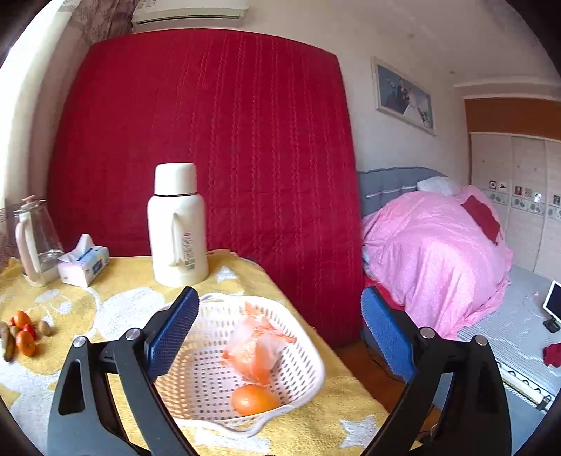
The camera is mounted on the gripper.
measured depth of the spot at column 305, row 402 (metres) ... 0.120
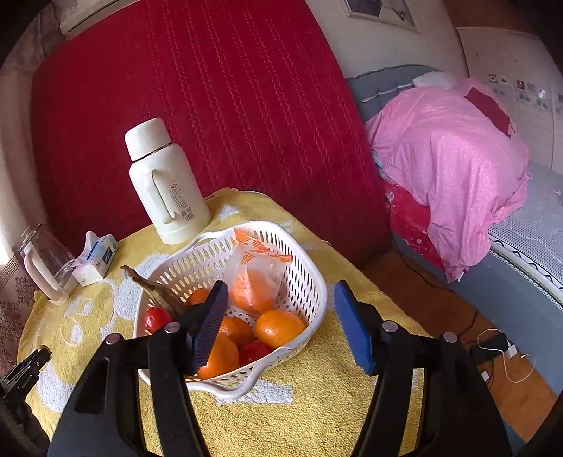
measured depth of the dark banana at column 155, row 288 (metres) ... 0.188
